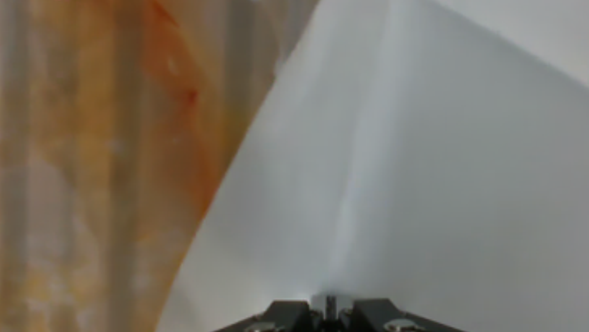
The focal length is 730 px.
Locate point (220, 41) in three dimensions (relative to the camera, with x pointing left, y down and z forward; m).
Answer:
(0.026, -0.044, 0.259)

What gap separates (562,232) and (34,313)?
0.195 m

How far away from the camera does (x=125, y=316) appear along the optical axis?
11.01 inches

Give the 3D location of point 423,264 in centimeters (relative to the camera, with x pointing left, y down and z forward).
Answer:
(-4.7, 3.6, 26.6)

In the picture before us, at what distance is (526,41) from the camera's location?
9.82 inches

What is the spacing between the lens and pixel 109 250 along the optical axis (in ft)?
0.905

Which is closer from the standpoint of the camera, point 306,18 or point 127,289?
point 306,18

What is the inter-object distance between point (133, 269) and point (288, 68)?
0.093 metres

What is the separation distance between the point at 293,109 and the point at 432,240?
6.9 cm

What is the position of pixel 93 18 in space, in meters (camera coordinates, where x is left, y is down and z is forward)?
(0.071, -0.052, 0.261)

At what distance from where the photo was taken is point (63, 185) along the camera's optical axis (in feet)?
0.894

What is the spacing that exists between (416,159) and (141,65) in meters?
0.104

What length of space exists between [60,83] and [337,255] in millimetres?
117

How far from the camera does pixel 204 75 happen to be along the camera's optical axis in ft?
0.859

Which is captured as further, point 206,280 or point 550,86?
point 206,280

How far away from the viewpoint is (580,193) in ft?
0.844

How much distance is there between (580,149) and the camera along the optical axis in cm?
25.5

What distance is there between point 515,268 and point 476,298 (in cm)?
1.8

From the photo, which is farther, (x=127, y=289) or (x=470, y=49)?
(x=127, y=289)

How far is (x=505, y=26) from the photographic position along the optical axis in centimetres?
24.9

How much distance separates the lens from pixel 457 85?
0.834 ft
